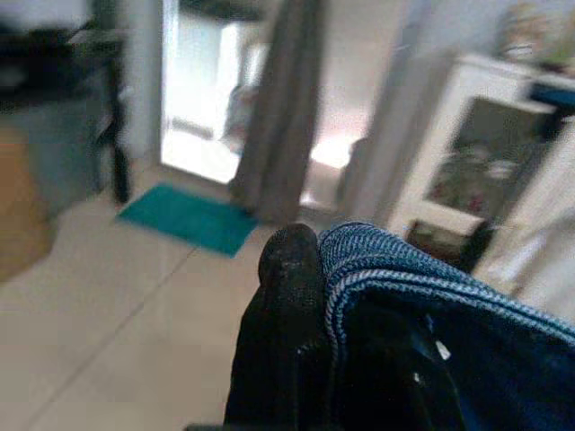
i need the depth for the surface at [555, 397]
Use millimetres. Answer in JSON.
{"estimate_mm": 67}
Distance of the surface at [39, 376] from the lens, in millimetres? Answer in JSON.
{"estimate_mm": 870}
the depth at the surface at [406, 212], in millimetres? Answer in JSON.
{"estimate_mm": 1058}
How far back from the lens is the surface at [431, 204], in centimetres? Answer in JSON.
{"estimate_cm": 103.8}
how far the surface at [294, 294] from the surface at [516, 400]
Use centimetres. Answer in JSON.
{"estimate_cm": 5.1}
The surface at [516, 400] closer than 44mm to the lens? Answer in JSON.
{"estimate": false}
